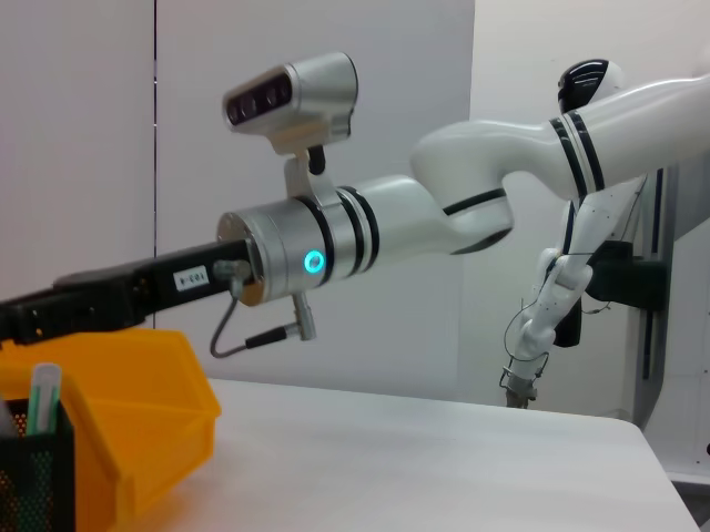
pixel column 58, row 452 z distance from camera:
0.335 m
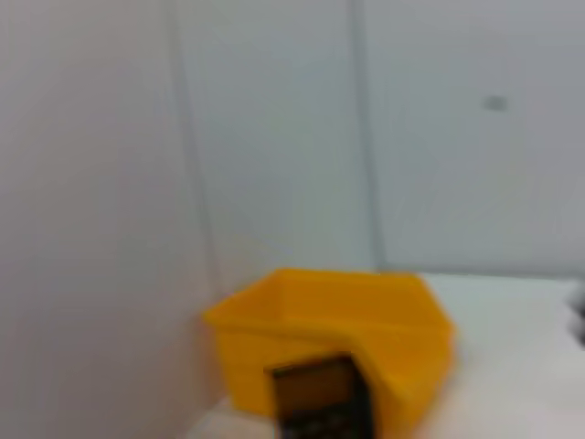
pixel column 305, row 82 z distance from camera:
0.834 m
